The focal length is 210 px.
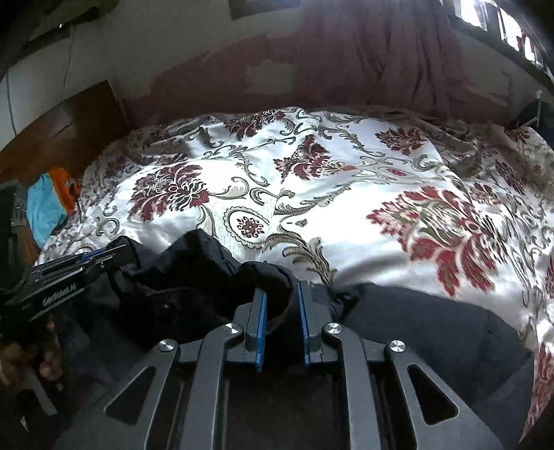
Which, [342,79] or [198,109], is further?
[198,109]

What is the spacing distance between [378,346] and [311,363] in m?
0.027

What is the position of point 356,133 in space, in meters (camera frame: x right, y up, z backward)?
(0.189, 0.244, -0.451)

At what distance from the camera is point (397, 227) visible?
7.24 inches

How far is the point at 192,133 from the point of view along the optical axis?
61.3 cm

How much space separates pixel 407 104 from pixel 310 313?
0.824 m

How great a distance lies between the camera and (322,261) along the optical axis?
0.204m

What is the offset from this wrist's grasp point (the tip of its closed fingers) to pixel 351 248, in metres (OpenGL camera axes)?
(0.070, 0.023, -0.068)

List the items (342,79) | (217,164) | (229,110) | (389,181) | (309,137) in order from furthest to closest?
(229,110) > (342,79) > (309,137) > (217,164) > (389,181)

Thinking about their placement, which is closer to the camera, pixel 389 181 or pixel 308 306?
pixel 308 306

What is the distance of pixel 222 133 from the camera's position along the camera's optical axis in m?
0.558

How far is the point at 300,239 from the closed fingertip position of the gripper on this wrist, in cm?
11.3

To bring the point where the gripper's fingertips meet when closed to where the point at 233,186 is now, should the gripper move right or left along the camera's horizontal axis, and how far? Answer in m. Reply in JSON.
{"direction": "left", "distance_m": 0.071}

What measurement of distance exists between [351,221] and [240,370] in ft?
0.621

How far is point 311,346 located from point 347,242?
14.9 cm

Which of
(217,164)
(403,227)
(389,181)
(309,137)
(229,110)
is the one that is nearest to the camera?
(403,227)

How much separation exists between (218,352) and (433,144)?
0.551m

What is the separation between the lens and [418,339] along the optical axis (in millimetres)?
92

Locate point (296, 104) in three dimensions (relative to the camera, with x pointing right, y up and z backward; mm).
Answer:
(74, 522, -743)

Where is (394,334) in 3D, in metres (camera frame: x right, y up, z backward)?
(0.067, -0.057, -0.099)

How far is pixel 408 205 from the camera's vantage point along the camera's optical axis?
195mm

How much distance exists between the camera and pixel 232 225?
11.15 inches

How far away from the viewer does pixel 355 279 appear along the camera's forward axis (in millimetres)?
178

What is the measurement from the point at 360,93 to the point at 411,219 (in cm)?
68.6

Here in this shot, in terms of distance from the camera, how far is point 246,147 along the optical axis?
0.483 metres

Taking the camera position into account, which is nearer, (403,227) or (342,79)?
(403,227)

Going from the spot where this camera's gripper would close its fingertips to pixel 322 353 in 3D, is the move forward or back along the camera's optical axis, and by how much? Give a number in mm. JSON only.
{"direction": "back", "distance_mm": 62}
